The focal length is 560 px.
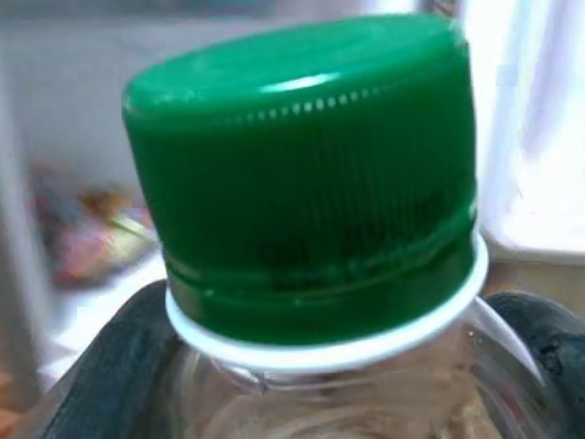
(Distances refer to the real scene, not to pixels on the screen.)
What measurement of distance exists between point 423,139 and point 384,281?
1.5 centimetres

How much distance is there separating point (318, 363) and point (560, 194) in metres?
0.45

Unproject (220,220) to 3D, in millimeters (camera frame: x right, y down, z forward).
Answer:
(-7, 0, 56)

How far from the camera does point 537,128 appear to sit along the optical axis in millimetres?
447

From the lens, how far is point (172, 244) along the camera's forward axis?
61 mm

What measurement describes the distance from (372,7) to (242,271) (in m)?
0.47

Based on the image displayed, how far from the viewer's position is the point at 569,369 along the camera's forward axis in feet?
0.22

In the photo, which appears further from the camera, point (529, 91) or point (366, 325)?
point (529, 91)

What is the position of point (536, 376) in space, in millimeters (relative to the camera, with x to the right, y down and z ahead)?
(31, 20, 70)

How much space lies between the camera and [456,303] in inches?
2.48

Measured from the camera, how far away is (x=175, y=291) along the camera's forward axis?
0.07 meters

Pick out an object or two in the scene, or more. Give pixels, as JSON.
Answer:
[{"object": "green screw cap", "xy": [304, 180]}]

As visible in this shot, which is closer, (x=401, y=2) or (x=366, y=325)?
(x=366, y=325)

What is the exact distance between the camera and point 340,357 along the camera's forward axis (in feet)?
0.19

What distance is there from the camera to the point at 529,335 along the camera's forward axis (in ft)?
0.24

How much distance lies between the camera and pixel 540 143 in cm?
45.0

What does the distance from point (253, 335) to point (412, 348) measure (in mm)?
18
